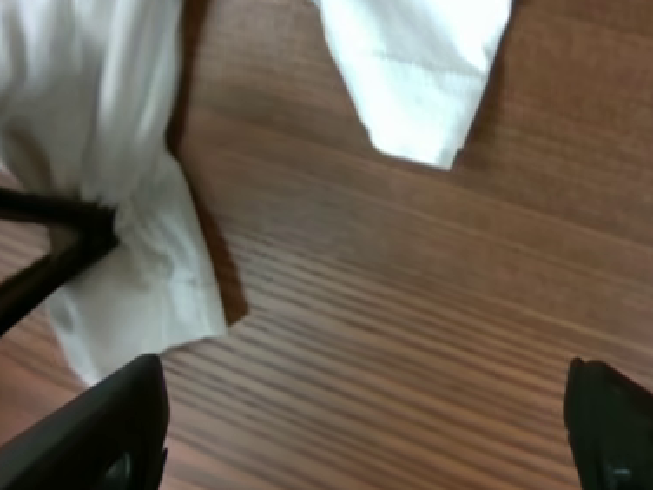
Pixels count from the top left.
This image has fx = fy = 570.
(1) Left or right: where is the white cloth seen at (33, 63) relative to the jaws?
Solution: Left
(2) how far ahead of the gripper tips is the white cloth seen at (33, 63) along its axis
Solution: Roughly 0.141 meters
